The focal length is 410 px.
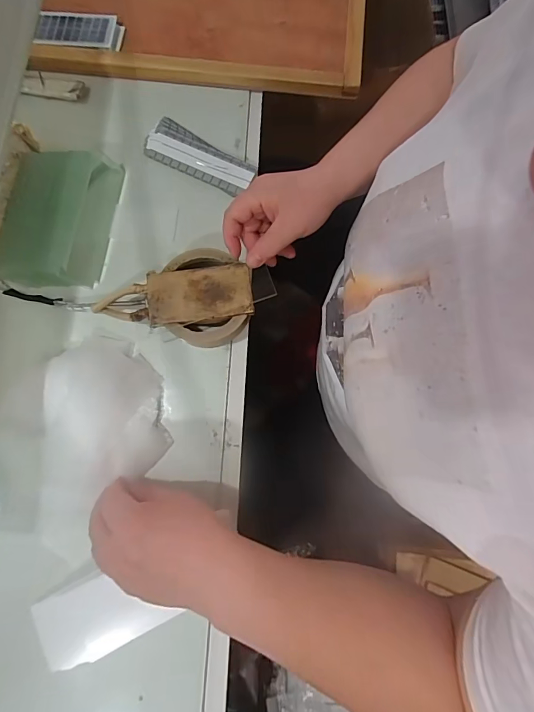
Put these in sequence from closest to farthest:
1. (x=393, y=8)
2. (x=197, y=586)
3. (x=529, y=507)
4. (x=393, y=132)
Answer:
(x=529, y=507) → (x=197, y=586) → (x=393, y=132) → (x=393, y=8)

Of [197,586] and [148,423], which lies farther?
[148,423]

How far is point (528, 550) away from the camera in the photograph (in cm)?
23.0

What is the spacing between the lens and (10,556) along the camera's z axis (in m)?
0.408

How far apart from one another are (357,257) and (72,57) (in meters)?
0.431

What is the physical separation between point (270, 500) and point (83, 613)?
316 millimetres

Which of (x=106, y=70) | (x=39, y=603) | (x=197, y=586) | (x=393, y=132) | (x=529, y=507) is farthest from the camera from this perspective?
(x=106, y=70)

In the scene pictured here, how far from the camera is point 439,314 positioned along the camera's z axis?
26.9cm

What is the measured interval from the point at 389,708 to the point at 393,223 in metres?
0.329

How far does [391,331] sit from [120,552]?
0.252m

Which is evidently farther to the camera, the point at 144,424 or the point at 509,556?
the point at 144,424

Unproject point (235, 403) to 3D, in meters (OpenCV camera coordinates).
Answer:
(-0.031, 0.042, 0.427)

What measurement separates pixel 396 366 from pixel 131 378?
0.256 meters

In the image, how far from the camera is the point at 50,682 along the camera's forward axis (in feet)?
1.302

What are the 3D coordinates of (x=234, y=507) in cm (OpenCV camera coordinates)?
(-2.9, 12.8, 39.5)

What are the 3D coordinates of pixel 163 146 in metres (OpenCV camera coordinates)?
(-0.120, -0.246, 0.437)

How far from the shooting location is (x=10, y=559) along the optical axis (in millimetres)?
408

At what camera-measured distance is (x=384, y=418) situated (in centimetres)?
29.9

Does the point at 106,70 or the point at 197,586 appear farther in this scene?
the point at 106,70

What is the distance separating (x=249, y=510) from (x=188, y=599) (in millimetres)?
329

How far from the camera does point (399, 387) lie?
28.6 cm

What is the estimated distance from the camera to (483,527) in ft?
0.819

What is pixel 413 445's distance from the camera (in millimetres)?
280
